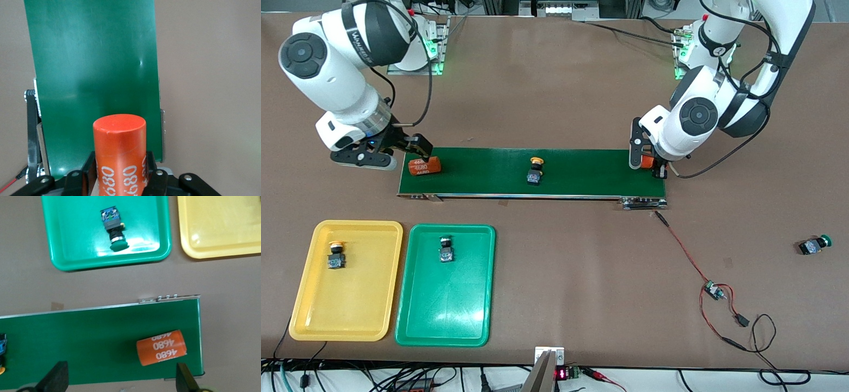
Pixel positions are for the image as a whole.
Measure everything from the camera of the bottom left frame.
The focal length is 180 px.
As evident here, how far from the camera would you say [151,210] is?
389mm

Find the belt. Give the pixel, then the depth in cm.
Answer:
(77,343), 35.4 cm

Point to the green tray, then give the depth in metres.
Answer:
(77,256), 0.411 metres

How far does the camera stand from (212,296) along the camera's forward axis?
397 mm

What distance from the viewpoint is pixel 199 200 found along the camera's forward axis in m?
0.378

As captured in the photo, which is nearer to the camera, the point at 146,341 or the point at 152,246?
the point at 146,341

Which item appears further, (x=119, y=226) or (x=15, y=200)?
(x=15, y=200)

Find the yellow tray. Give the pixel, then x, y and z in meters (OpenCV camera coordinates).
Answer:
(220, 232), at (0.187, -0.128, 0.381)

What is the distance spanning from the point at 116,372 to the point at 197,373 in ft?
0.516

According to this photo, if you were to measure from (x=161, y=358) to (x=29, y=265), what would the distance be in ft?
1.150

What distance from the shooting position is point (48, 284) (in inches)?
16.68

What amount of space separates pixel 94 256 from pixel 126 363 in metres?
0.234

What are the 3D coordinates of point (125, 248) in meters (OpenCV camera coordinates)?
(-0.009, -0.097, 0.401)

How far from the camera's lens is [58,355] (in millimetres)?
360

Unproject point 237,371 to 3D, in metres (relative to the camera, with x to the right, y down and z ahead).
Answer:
(0.247, 0.178, 0.409)

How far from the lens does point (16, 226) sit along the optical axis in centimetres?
41.6

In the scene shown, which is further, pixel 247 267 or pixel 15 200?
pixel 15 200

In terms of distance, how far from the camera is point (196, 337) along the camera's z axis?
1.120 feet

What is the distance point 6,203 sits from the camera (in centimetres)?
41.3
